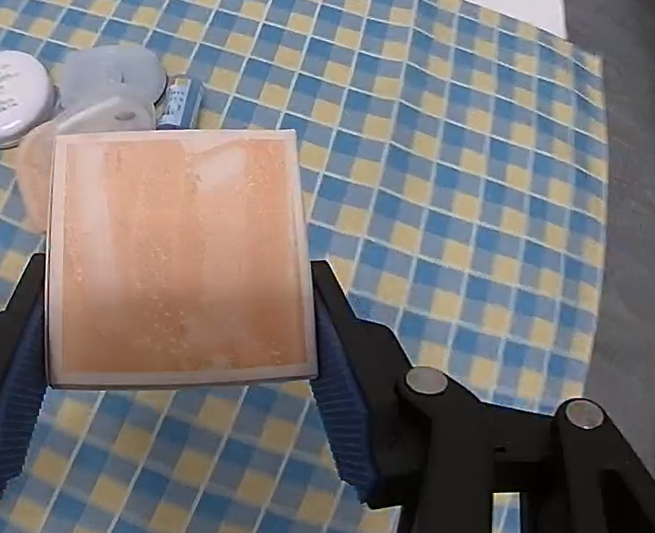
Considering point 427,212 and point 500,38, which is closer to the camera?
point 427,212

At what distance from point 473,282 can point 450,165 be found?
6.4cm

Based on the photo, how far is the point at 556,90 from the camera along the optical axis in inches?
12.90

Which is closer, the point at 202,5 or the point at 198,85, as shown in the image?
the point at 198,85

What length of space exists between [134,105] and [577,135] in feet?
0.860

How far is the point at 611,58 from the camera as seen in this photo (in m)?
0.965

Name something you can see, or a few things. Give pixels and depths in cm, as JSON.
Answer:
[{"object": "square peach-orange box", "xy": [175, 257], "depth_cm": 10.2}]

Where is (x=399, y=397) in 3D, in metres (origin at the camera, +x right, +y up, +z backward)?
(0.012, -0.020, -0.085)

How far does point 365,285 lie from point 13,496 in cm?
19.4

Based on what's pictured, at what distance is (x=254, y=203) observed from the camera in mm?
107

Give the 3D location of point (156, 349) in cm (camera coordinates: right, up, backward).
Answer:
(-3.0, -1.6, -9.8)

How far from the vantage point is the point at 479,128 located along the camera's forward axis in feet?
1.016

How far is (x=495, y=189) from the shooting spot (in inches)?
11.86

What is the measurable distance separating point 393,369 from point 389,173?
0.693ft

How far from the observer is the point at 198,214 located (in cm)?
10.4

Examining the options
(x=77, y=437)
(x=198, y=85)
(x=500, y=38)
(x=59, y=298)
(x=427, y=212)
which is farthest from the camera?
(x=500, y=38)

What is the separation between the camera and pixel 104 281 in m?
0.097

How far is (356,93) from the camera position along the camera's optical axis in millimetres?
301
